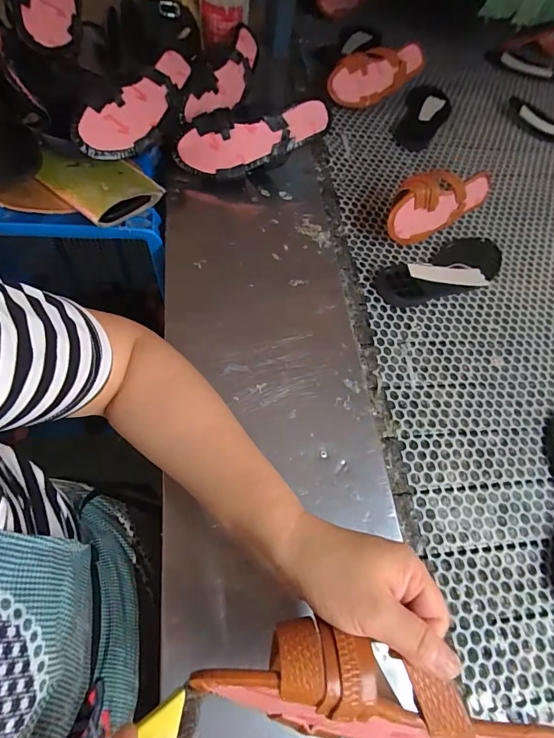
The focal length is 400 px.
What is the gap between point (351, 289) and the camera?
589 mm

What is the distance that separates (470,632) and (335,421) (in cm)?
24.2

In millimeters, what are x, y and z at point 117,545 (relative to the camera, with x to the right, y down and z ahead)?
(-161, 178, 407)

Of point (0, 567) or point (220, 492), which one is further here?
point (220, 492)

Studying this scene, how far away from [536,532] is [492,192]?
619mm

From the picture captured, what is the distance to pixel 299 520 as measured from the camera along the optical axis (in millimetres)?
264

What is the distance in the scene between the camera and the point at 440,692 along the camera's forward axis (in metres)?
0.234

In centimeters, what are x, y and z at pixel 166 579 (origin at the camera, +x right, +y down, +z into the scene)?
(-11.6, 21.9, 42.0)

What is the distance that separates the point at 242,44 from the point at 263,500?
2.518ft

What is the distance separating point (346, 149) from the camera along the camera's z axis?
0.752 metres

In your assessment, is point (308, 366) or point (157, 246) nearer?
point (308, 366)

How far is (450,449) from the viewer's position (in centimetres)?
49.0

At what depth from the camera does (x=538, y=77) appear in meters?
0.994

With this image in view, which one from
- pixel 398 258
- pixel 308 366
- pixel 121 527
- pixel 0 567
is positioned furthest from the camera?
pixel 398 258

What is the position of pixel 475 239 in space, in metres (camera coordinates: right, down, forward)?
(0.339, -0.222, 0.689)

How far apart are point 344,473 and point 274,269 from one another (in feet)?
0.949

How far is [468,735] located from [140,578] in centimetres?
30.5

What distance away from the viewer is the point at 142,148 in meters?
0.547

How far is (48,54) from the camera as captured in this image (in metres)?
0.574

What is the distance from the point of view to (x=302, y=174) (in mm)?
671

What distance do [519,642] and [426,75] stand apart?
108.1 cm

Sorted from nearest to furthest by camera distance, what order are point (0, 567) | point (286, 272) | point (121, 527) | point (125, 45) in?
1. point (0, 567)
2. point (121, 527)
3. point (286, 272)
4. point (125, 45)

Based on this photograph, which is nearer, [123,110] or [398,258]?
[123,110]
